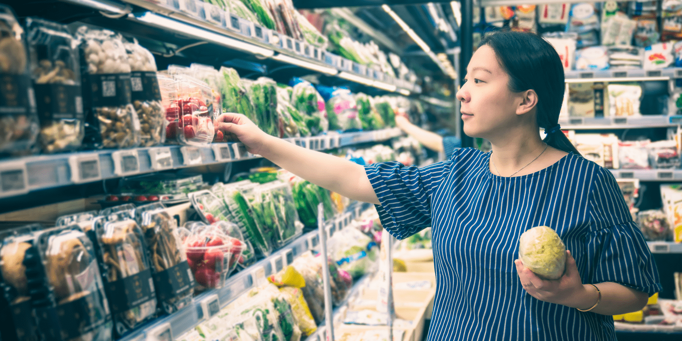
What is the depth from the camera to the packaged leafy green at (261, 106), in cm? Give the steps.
Edges: (262, 76), (270, 134)
True size parallel to the image plane ≈ 26.8 cm
Size in the image = √((270 - 262)² + (134 - 76)²) = 59 px
Focal length ≈ 460 px
Distance = focal length × true size / size in the image = 460 × 26.8 / 59 = 208.9 cm
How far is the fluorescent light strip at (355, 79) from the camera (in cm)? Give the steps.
Edges: (337, 73), (373, 84)
True size parallel to the image plane ≈ 28.8 cm
Size in the image = √((373 - 337)² + (84 - 73)²) = 38 px
Distance = focal length × true size / size in the image = 460 × 28.8 / 38 = 348.6 cm
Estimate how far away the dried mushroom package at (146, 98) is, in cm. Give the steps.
Edges: (134, 38), (154, 146)
True size parallel to the image plane ≈ 29.1 cm
Size in the image = √((154 - 134)² + (146 - 38)²) = 110 px
Distance = focal length × true size / size in the image = 460 × 29.1 / 110 = 121.7 cm
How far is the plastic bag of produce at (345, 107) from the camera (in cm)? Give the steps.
Edges: (343, 88), (343, 130)
True size parallel to the image plane ≈ 29.1 cm
Size in the image = 130 - 88 = 42 px
Distance = focal length × true size / size in the image = 460 × 29.1 / 42 = 318.7 cm
